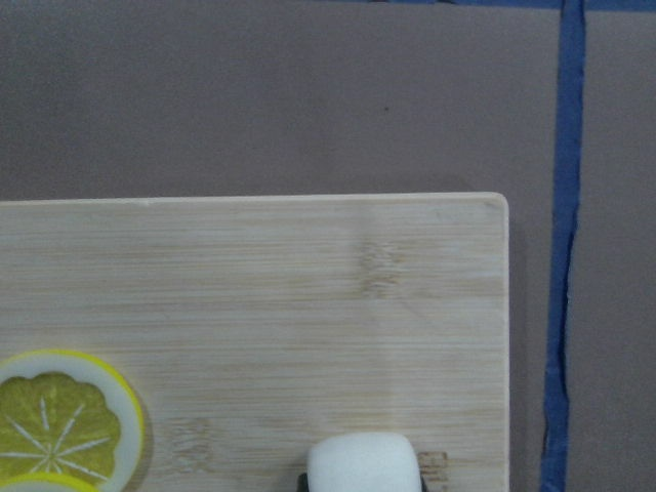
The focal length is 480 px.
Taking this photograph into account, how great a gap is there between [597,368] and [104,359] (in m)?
0.174

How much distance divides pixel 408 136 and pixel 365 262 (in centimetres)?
5.1

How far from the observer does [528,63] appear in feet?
0.573

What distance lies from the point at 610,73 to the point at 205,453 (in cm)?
19.7

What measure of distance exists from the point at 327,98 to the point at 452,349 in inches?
3.88

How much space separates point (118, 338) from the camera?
0.158m

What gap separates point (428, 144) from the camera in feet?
0.572

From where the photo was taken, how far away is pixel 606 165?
0.175 metres

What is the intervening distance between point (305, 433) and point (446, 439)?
47 millimetres

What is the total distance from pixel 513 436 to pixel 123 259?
151 mm

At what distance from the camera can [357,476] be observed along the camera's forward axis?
5.44 inches

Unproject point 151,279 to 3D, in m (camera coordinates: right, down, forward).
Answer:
(-0.059, 0.010, 0.158)

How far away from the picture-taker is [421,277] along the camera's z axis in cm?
15.8

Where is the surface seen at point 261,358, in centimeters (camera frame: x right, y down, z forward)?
(-2.2, 3.6, 15.8)

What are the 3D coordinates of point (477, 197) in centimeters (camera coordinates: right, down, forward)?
(4.9, -1.7, 15.9)

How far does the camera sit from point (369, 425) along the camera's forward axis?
0.158 metres

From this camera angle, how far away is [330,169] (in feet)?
0.570

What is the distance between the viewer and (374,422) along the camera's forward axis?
158mm
